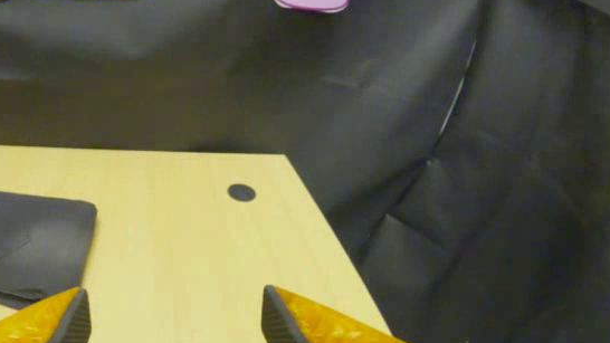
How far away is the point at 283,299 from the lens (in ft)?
0.456

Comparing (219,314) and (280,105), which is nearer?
(219,314)

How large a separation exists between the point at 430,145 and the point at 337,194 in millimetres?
276

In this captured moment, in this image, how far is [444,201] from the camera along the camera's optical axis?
2.922ft

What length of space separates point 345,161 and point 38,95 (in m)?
0.678

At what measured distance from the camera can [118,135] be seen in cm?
62.8

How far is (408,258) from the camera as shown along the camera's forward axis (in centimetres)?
101.2

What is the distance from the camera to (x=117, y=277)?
415 mm

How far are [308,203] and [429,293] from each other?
1.863 feet

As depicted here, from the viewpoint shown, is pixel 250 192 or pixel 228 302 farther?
pixel 250 192

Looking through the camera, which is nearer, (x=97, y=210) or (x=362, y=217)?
(x=97, y=210)

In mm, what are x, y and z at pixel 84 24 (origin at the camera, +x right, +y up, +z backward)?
(-343, 280, -457)

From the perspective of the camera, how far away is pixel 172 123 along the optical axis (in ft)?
2.135

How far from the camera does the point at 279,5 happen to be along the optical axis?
558mm

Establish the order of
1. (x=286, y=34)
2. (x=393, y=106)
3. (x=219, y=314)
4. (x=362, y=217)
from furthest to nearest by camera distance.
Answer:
(x=362, y=217)
(x=393, y=106)
(x=286, y=34)
(x=219, y=314)

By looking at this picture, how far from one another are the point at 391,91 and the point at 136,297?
2.127ft

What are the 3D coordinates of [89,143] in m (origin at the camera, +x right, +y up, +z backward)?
(-0.423, 0.061, -0.617)

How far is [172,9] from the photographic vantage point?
0.500 meters

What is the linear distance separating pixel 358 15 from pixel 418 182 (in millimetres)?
524

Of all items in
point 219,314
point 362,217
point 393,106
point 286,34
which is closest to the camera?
point 219,314

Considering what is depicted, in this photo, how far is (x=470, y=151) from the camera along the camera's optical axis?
2.635 ft

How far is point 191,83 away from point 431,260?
2.655ft

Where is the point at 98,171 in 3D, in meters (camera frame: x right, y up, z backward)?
(-0.377, -0.004, -0.582)
